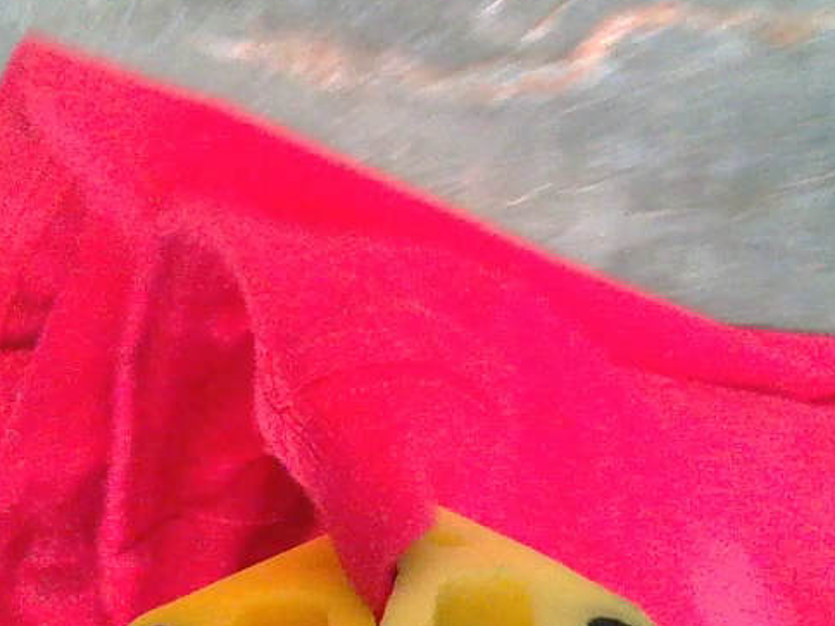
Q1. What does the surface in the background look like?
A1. Grey with pale orange streaks

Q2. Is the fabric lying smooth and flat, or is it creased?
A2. Creased, with folds

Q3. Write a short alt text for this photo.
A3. A yellow two-fingered gripper reaches toward a bright pink cloth on a grey streaked surface.

Q4. Distance of the point at [523, 397] from the gripper fingertips (mm)?
A4. I estimate 91 mm.

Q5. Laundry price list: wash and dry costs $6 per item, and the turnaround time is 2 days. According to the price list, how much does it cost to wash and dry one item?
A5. $6

